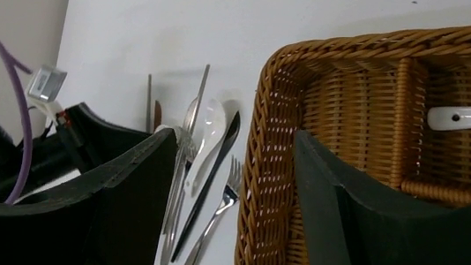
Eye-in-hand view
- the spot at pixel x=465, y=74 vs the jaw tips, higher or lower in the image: higher
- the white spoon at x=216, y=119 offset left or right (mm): left by 31
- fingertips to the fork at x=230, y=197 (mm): 265
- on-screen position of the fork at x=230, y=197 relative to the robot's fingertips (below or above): below
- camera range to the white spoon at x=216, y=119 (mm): 414
